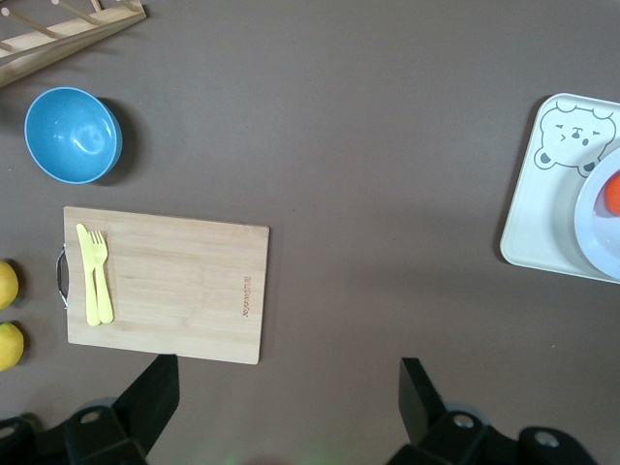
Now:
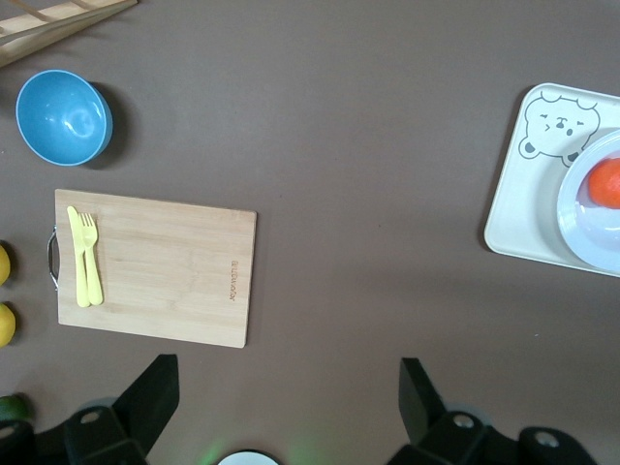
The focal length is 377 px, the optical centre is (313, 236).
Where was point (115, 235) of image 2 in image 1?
[126, 253]
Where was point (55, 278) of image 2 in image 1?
[64, 296]
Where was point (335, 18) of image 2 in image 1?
[347, 31]
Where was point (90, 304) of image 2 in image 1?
[100, 322]
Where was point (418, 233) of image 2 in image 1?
[434, 246]
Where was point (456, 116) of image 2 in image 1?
[471, 128]
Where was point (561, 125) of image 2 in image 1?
[577, 135]
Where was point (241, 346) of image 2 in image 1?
[255, 362]
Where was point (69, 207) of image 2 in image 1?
[78, 225]
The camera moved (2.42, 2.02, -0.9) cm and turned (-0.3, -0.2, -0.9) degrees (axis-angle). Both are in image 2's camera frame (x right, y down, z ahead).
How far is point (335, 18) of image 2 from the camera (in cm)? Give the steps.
Same point in image 1: (347, 31)
Lens distortion: small
Without the rotation = (347, 31) rotated by (0.3, 0.2, 0.9) degrees = (352, 29)
Parallax in x = 352 - 335 = 17 px
Pixels from centre = 352 - 313 = 39 px
Depth = (focal length * move right - pixels from centre * move ahead) / parallax = (377 * 2.42 - 39 * (-0.9)) / 17 = (912.34 - (-35.1)) / 17 = 947.44 / 17 = 55.7 cm
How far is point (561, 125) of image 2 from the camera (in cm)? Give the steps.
Same point in image 1: (577, 135)
Lens distortion: small
Without the rotation = (577, 135) rotated by (0.3, 0.2, 0.9) degrees = (581, 137)
Parallax in x = 581 - 561 = 20 px
Pixels from centre = 581 - 313 = 268 px
Depth = (focal length * move right - pixels from centre * move ahead) / parallax = (377 * 2.42 - 268 * (-0.9)) / 20 = (912.34 - (-241.2)) / 20 = 1153.54 / 20 = 57.7 cm
